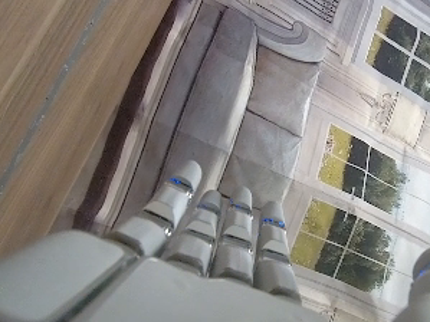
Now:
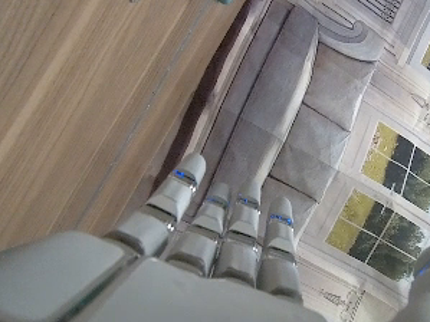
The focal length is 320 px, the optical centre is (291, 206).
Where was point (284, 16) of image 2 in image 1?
[216, 18]
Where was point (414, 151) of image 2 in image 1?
[370, 152]
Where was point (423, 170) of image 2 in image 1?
[381, 170]
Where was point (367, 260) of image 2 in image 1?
[335, 274]
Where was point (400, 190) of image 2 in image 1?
[361, 194]
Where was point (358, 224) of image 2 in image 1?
[322, 236]
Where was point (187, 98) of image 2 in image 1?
[109, 113]
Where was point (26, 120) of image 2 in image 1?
out of view
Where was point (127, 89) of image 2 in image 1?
out of view
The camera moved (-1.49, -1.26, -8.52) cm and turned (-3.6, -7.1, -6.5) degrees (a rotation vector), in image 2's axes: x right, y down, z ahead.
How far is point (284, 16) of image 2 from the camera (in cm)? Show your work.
Same point in image 1: (216, 18)
Lens distortion: small, but non-square pixels can throw off triangulation
Depth by eye ≈ 80.7 cm
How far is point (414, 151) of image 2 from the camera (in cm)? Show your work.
Same point in image 1: (370, 152)
Lens distortion: small, but non-square pixels can throw off triangulation
Depth by eye ≈ 88.9 cm
